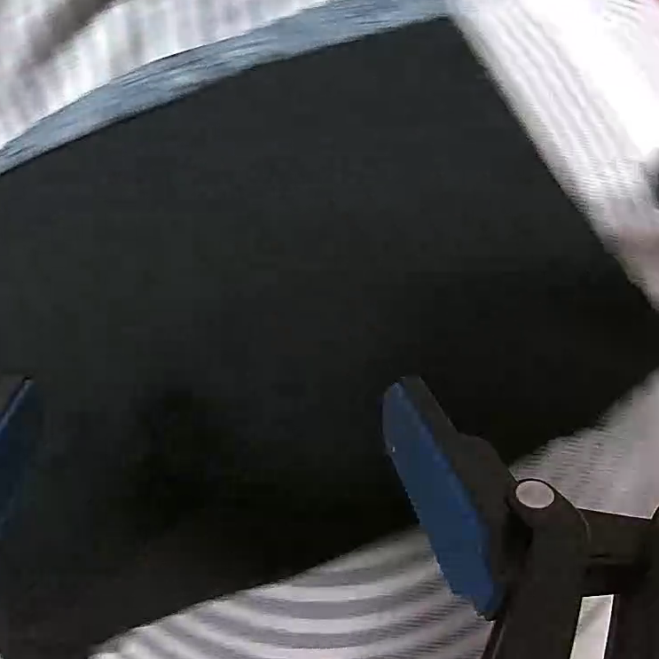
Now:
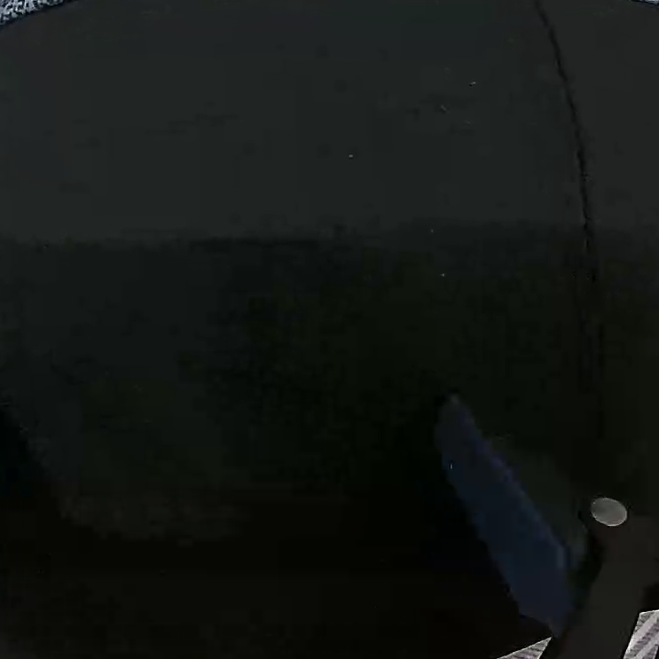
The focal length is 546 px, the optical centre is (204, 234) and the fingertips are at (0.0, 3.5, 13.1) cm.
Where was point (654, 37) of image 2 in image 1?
[379, 59]
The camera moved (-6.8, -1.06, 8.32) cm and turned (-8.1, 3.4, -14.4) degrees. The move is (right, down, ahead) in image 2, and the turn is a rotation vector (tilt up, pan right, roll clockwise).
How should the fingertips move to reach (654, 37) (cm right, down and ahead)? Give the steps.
Match in image 1: (379, 59)
Lens distortion: too large to triangulate
Estimated depth ≈ 14.4 cm
Right of the camera ≈ 17.1 cm
Down from the camera ≈ -7.5 cm
Offset = (right, down, depth) - fingertips = (17.1, -7.5, 14.4) - (0.0, 3.5, 13.1) = (17.1, -11.0, 1.3) cm
Is that point where the fingertips would close? no
